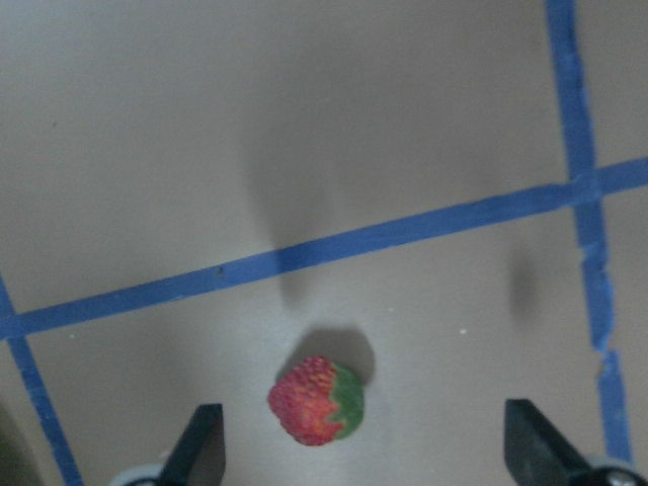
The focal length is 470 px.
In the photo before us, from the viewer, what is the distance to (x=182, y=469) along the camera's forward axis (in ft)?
0.363

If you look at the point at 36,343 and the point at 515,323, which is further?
the point at 36,343

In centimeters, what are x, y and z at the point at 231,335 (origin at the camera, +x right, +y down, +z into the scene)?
(-3.9, 3.7, 19.4)

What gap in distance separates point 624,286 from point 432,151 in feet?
0.283

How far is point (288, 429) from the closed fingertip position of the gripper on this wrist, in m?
0.029

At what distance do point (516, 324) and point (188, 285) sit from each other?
12.9 cm

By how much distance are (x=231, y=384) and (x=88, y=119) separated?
4.71 inches

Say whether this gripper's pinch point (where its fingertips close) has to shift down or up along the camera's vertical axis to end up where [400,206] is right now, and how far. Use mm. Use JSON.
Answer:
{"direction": "up", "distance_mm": 72}

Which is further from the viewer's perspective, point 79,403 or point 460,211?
point 79,403

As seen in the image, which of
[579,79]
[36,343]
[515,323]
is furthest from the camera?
[36,343]

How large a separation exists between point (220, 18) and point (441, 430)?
180mm

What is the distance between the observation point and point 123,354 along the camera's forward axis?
7.92 inches

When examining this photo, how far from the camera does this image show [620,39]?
153 millimetres

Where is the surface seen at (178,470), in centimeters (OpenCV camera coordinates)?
(-3.5, 5.3, 11.1)

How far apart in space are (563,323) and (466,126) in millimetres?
83

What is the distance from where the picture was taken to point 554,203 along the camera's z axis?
16.7 cm

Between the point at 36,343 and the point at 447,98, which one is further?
the point at 36,343

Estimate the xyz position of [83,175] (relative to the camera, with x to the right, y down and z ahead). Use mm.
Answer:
(-95, -27, 184)

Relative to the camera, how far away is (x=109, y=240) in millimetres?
189

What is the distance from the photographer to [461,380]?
0.613 ft

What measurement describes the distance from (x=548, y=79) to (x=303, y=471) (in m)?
0.183

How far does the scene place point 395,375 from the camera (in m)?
0.189

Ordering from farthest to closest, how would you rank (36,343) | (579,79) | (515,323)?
(36,343), (515,323), (579,79)

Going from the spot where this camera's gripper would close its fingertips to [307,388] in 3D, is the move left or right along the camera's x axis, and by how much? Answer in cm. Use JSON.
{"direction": "left", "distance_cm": 1.9}

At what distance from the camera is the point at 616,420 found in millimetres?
184

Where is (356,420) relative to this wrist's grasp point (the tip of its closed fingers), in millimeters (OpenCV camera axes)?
(0, 9, 18)

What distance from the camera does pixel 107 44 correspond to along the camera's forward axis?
0.171 meters
